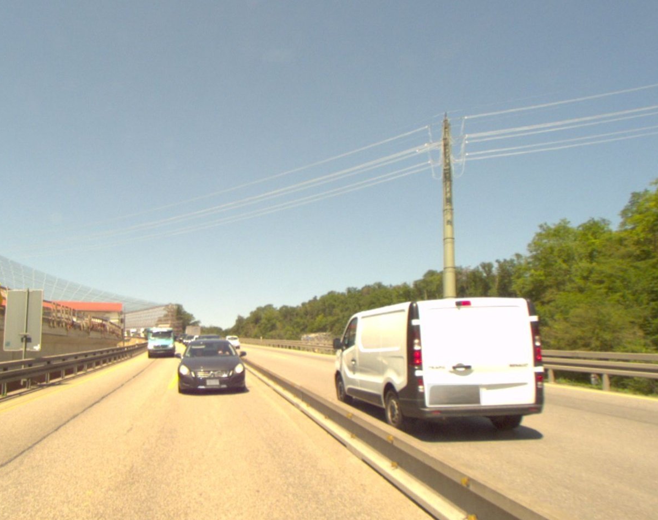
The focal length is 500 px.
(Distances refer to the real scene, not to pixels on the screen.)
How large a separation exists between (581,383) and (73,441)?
692 cm

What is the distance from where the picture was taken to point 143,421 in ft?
29.4

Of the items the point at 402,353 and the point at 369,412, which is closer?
the point at 402,353

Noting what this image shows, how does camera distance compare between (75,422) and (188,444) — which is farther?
(75,422)

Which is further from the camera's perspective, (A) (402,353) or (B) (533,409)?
(A) (402,353)

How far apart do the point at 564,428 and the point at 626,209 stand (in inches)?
3549

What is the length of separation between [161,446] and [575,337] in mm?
5402

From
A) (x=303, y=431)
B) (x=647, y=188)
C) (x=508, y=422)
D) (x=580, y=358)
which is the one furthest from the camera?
(x=647, y=188)

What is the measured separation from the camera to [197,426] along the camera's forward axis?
8.60 meters

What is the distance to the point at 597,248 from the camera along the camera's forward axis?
9370 cm

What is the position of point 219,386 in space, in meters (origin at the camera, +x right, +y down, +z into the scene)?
(-2.81, 3.21, 12.22)

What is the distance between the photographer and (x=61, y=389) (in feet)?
47.8

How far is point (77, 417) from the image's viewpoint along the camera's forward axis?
933 cm

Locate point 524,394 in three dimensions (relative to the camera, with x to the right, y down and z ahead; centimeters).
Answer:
(190, 142, 561)

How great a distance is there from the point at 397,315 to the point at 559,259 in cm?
7795

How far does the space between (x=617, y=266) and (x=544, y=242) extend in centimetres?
1036

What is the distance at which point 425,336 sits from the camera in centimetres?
673

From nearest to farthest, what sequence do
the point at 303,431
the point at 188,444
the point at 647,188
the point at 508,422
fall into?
1. the point at 508,422
2. the point at 188,444
3. the point at 303,431
4. the point at 647,188

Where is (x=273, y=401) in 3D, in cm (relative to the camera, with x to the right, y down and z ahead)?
(-142, 346, 1203)

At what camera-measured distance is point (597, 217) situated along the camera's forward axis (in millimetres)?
84634

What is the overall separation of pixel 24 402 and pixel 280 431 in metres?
7.85

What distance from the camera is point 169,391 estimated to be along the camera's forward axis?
14.0 meters

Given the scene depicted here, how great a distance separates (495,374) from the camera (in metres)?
5.60
